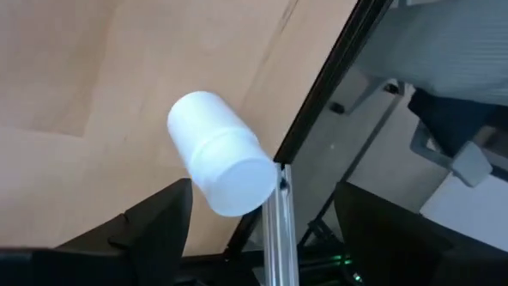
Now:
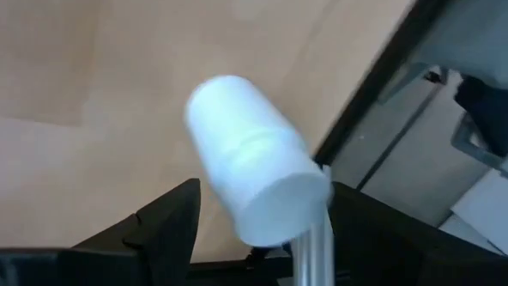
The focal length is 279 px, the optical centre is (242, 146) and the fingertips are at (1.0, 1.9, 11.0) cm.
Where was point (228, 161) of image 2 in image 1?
[200, 154]
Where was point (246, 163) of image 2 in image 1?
[213, 154]
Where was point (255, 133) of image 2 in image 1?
[220, 132]
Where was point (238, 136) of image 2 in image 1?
[208, 135]
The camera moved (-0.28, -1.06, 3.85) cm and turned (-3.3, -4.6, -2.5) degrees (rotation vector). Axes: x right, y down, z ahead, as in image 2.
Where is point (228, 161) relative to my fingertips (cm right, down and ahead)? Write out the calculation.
In image 1: (200, 154)
Lens distortion: small
Without the rotation = (200, 154) rotated by (3.3, 4.6, 2.5) degrees = (223, 137)
Disparity in y = 137 - 161 = -24 px
Pixels from centre = 137 - 146 = -9 px
Depth = (focal length * move down - pixels from centre * move ahead) / disparity = (279 * (-1.06) - (-9) * 3.85) / (-24) = (-295.74 - (-34.65)) / (-24) = -261.09 / (-24) = 10.9 cm
Right of the camera = (x - centre x) * depth / focal length = (228 - 242) * 10.9 / 279 = -0.5 cm
Down from the camera = (y - centre y) * depth / focal length = (161 - 146) * 10.9 / 279 = 0.6 cm
Offset = (right, down, depth) - fingertips = (-0.5, 0.6, 10.9) - (1.0, 1.9, 11.0) = (-1.5, -1.3, -0.1) cm
Is that point where the fingertips would close? maybe
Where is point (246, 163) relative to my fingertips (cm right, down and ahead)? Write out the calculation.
In image 1: (213, 154)
Lens distortion: small
Without the rotation = (213, 154) rotated by (3.3, 4.6, 2.5) degrees = (236, 137)
Disparity in y = 137 - 163 = -26 px
Pixels from centre = 137 - 146 = -9 px
Depth = (focal length * move down - pixels from centre * move ahead) / disparity = (279 * (-1.06) - (-9) * 3.85) / (-26) = (-295.74 - (-34.65)) / (-26) = -261.09 / (-26) = 10.0 cm
Right of the camera = (x - centre x) * depth / focal length = (246 - 242) * 10.0 / 279 = 0.1 cm
Down from the camera = (y - centre y) * depth / focal length = (163 - 146) * 10.0 / 279 = 0.6 cm
Offset = (right, down, depth) - fingertips = (0.1, 0.6, 10.0) - (1.0, 1.9, 11.0) = (-0.9, -1.3, -1.0) cm
Is that point where the fingertips would close? maybe
